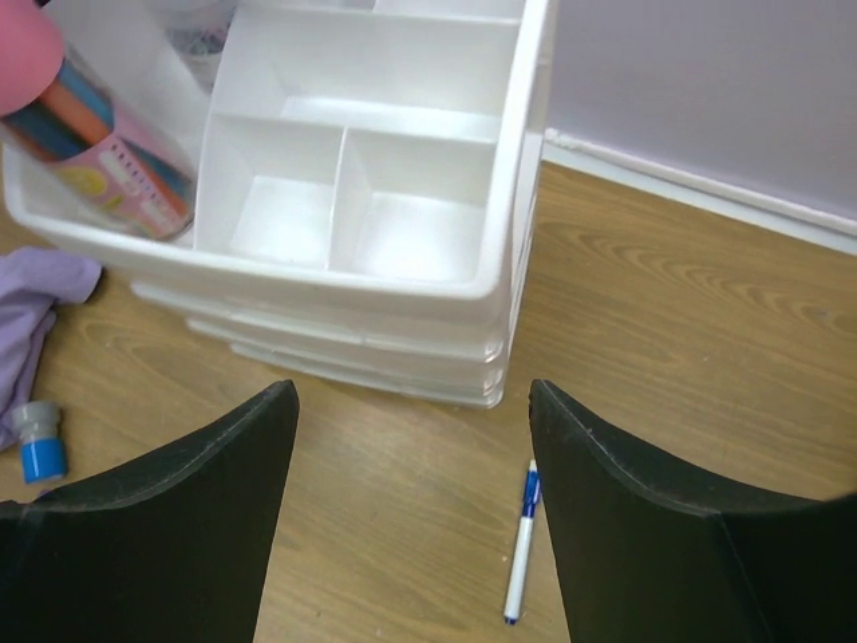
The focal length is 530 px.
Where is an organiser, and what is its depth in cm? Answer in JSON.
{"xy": [367, 134], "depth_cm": 20.9}
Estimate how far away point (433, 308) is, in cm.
22.2
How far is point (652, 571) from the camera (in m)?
0.07
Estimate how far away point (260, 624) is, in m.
0.38
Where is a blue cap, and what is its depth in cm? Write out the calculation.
Location: (43, 456)
Opposite edges: (40, 439), (46, 480)
Span in the image = √((46 - 40)² + (480 - 439)²) = 41 px
Physical span ≈ 3.4 cm
Depth = focal length · physical span / span in the image = 530 · 3.4 / 41 = 44.0 cm
